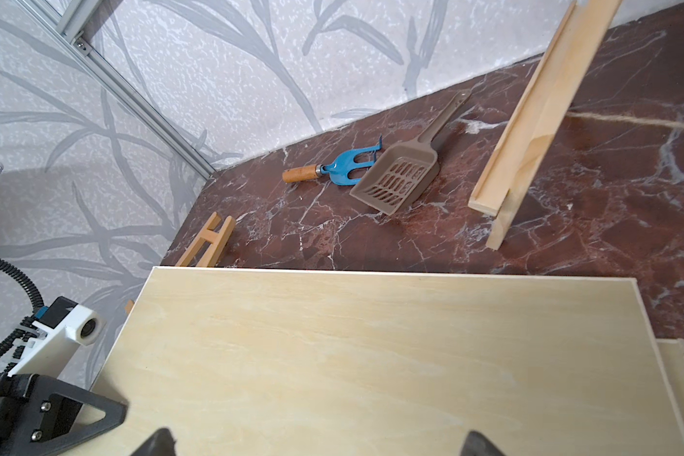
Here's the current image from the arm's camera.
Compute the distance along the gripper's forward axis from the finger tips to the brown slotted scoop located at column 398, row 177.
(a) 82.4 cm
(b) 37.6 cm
(b)
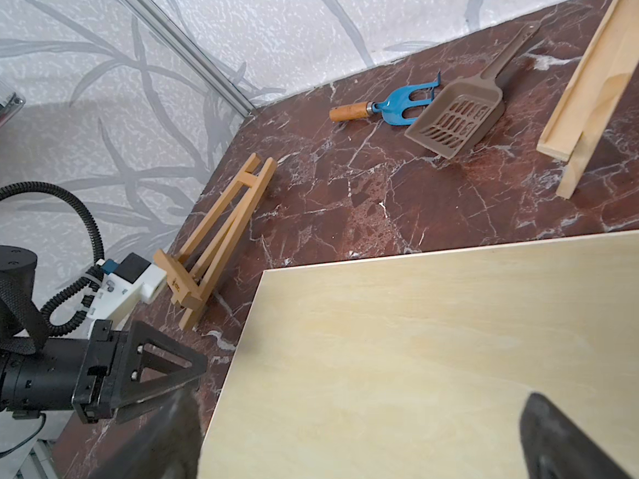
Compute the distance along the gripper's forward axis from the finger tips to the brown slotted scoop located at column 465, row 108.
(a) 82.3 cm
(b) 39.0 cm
(b)
